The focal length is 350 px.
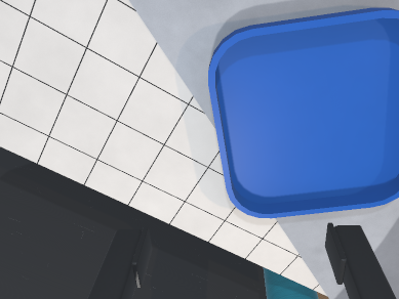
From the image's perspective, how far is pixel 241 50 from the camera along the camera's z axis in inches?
13.04

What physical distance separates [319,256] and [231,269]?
1.569ft

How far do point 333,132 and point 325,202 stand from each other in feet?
0.28

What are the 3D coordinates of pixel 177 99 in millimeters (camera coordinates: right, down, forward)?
(-22, -52, 365)

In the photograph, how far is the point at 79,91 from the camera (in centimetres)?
36.9

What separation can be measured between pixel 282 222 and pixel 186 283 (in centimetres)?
43.4

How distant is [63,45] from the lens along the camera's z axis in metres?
0.35

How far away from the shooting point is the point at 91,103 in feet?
1.23

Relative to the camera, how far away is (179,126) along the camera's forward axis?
0.38 m

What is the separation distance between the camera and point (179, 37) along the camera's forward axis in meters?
0.33

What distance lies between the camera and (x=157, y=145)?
393 mm

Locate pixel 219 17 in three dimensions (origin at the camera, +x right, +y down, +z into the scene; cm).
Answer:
(1.9, -12.3, 32.1)

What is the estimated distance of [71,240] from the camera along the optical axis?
0.73m
